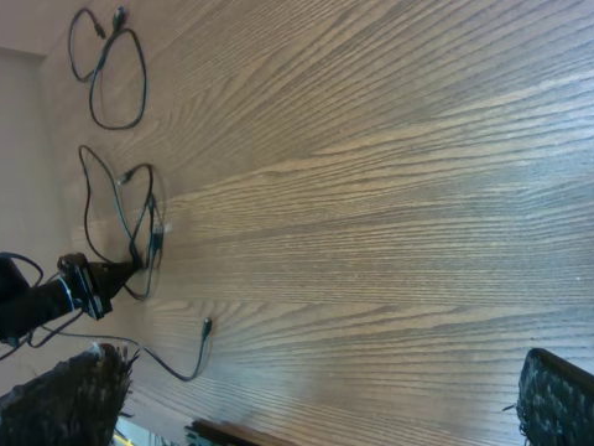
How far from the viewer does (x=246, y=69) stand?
1.569 ft

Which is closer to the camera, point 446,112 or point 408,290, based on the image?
point 446,112

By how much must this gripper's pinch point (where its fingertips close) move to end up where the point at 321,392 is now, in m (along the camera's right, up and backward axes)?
(0.022, -0.162, -0.371)

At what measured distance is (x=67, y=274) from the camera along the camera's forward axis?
65.5cm

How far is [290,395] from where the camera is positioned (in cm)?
50.5

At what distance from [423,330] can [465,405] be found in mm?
73

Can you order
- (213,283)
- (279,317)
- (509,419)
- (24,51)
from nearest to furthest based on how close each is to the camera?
(509,419) < (279,317) < (213,283) < (24,51)

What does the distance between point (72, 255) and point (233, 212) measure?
307mm

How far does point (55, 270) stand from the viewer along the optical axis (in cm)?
94.1

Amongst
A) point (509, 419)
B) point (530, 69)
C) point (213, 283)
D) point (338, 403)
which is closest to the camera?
point (530, 69)

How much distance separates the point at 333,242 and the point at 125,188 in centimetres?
46.9

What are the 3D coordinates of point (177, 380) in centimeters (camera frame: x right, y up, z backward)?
(-20.2, -26.9, -70.1)

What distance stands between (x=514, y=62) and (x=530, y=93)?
1.03 inches

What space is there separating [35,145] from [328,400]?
86.9 centimetres

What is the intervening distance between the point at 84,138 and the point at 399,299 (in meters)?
0.728

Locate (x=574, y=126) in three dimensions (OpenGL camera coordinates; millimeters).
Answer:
(191, 66, -260)

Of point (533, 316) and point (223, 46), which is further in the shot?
point (223, 46)

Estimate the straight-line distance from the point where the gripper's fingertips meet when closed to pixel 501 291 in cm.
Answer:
26.6

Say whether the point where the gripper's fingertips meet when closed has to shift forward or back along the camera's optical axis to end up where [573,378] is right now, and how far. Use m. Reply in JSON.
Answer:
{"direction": "back", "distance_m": 0.021}

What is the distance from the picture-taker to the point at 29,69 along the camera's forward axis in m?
0.942

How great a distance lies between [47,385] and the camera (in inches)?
2.95

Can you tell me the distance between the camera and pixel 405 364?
38.2 centimetres

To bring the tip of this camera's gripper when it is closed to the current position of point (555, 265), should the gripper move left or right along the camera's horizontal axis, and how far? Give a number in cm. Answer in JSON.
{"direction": "right", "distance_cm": 18.3}

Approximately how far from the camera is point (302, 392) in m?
0.487

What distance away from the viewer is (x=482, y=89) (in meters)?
0.299

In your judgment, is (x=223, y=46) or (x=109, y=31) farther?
(x=109, y=31)

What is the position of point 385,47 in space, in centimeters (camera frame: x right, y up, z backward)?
(7.9, 15.6, -35.1)
